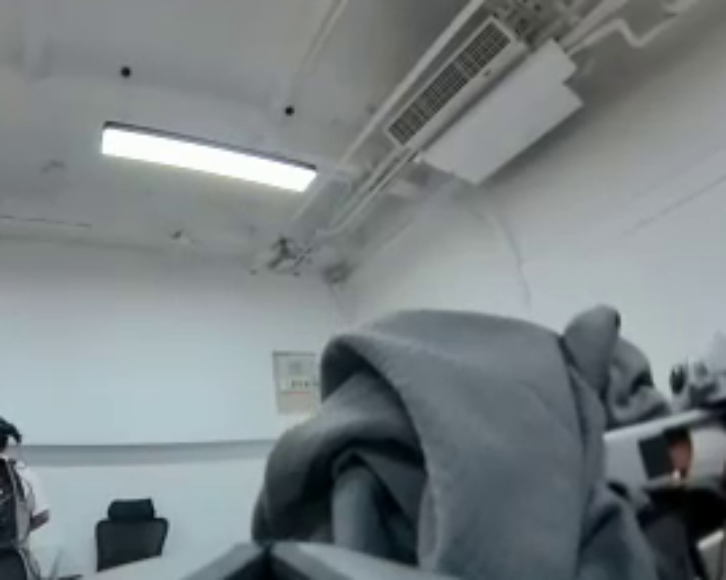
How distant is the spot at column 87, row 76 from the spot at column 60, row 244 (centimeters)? 145
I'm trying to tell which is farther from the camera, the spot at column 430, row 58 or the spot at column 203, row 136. spot at column 203, row 136
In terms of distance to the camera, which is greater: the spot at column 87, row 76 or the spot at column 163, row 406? spot at column 163, row 406
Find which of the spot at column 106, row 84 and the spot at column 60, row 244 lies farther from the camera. spot at column 60, row 244
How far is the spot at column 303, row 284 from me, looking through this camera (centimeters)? 387
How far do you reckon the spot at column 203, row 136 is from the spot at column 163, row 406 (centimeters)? 197
